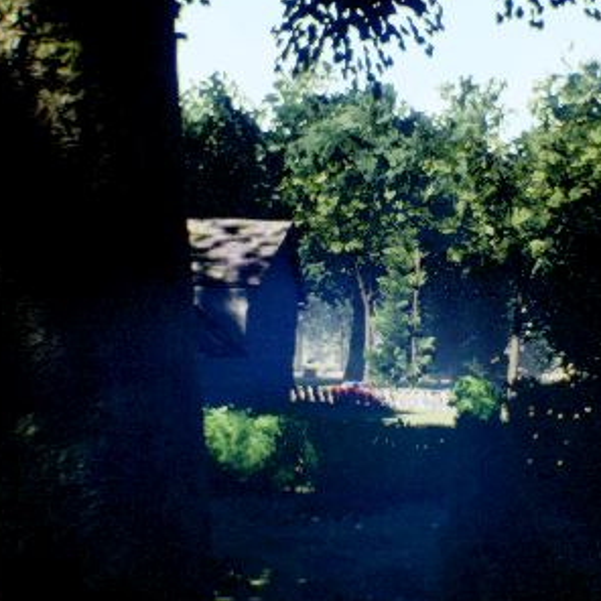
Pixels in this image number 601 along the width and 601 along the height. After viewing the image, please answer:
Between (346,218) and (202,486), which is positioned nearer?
(202,486)

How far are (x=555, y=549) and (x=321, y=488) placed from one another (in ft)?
39.3

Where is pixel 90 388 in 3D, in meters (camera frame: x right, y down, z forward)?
(-0.66, 0.28, 2.25)

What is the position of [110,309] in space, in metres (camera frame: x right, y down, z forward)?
(-0.63, 0.03, 2.33)

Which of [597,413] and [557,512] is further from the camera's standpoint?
[557,512]

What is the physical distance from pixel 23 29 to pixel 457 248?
40037mm

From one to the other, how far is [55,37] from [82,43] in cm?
8

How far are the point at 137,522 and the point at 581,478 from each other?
16037 millimetres

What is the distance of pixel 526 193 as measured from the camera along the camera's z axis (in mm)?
46020

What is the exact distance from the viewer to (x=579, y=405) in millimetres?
17415

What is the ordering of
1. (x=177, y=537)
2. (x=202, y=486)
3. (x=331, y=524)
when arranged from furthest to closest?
(x=331, y=524), (x=202, y=486), (x=177, y=537)

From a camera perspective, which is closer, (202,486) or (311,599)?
(202,486)

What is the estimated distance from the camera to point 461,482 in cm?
964

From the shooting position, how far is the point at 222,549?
12377mm

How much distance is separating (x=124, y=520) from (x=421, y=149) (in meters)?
73.9

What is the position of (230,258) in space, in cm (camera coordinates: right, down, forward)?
(-356, -231, 3614)

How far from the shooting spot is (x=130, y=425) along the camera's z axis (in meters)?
2.38

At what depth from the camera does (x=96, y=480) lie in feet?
7.26

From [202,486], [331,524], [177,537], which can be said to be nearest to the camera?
[177,537]

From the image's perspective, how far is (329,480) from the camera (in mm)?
17522

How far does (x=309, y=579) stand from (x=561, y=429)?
8815 millimetres

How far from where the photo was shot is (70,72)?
233 centimetres

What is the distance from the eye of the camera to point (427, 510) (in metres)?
15.6
